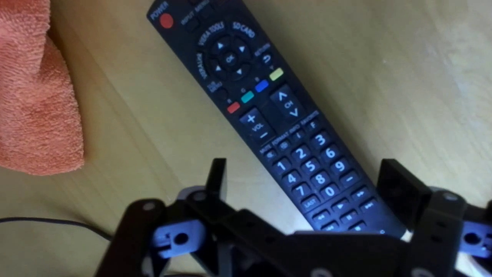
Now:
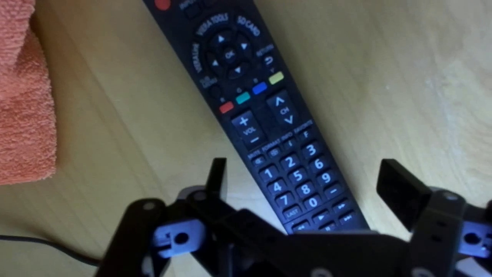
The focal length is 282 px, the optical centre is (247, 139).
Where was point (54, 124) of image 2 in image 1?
[79, 122]
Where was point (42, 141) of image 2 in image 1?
[69, 137]
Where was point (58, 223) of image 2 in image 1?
[92, 209]
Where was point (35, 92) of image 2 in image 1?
[60, 95]
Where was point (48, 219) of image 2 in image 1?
[84, 205]
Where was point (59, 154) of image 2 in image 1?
[86, 148]
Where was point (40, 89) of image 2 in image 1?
[64, 93]
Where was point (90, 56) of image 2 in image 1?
[102, 61]
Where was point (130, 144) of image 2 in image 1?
[142, 136]
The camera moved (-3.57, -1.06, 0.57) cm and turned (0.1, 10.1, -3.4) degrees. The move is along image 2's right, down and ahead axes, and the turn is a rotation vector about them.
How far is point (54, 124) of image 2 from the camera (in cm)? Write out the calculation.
Match in image 1: (79, 122)
Lens distortion: small
Without the rotation = (79, 122) rotated by (-0.1, -10.1, 3.4) degrees = (4, 107)
Disparity in x = 4 - 54 = -50 px
Pixels from centre = 4 - 247 = -243 px
Depth = (focal length · move right - pixels from centre · move ahead) / disparity = (282 · (-3.57) - (-243) · 0.57) / (-50) = (-1006.74 - (-138.51)) / (-50) = -868.23 / (-50) = 17.4 cm
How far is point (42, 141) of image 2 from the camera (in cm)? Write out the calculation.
Match in image 1: (69, 137)
Lens distortion: small
Without the rotation = (69, 137) rotated by (-0.1, -10.1, 3.4) degrees = (-10, 124)
Disparity in x = -10 - 42 = -52 px
Pixels from centre = -10 - 247 = -257 px
Depth = (focal length · move right - pixels from centre · move ahead) / disparity = (282 · (-3.57) - (-257) · 0.57) / (-52) = (-1006.74 - (-146.49)) / (-52) = -860.25 / (-52) = 16.5 cm
